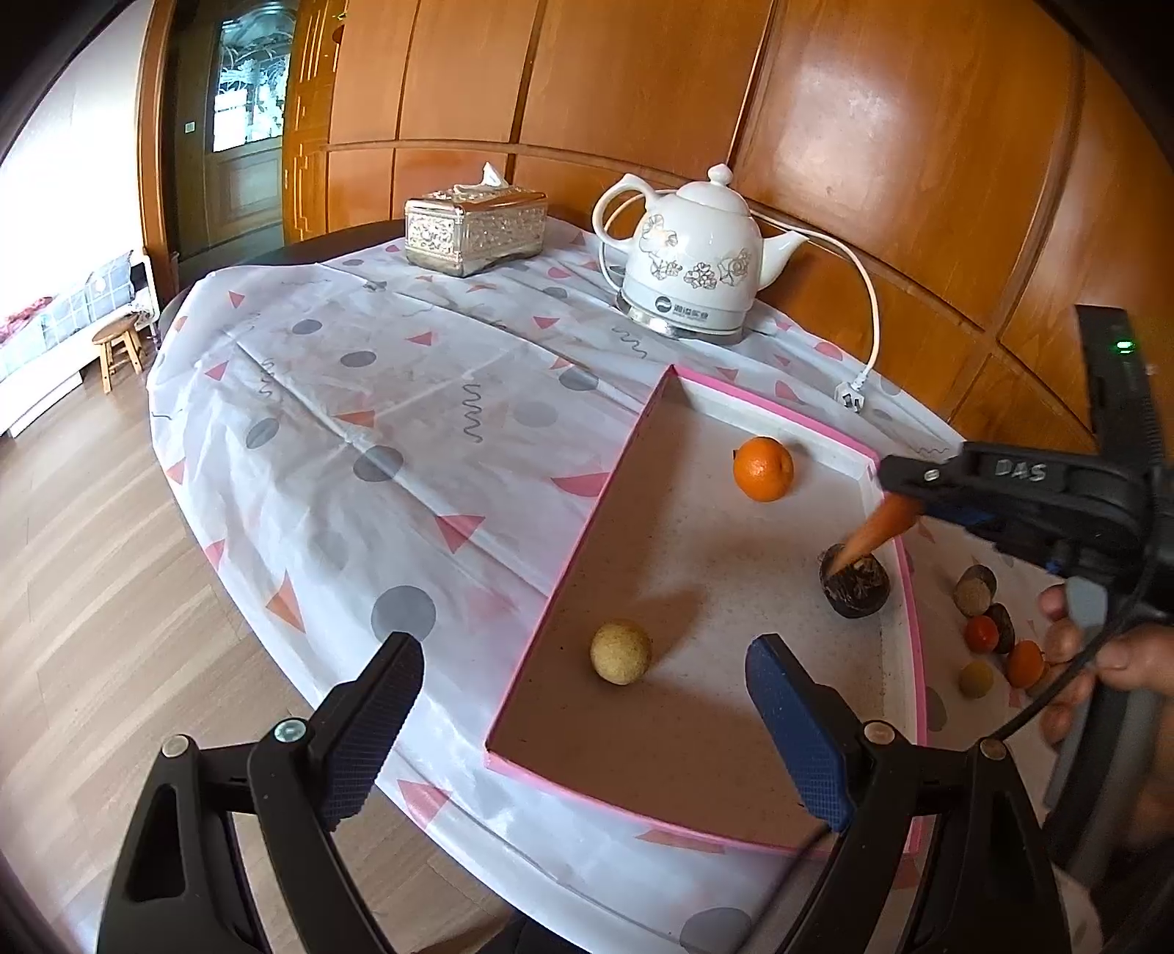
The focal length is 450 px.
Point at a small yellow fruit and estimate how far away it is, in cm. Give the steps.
Location: (621, 650)
Endpoints: (620, 620), (620, 685)
Apparent span = 685 - 620 = 65 px
True span: about 2.6 cm
Depth = focal length * true span / apparent span = 450 * 2.6 / 65 = 18.0 cm
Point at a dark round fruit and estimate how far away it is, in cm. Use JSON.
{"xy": [858, 591], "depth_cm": 21.1}
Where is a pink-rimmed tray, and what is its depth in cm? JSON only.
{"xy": [674, 551], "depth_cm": 23.5}
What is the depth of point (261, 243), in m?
2.27
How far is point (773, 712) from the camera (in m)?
0.09
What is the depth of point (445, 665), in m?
0.17
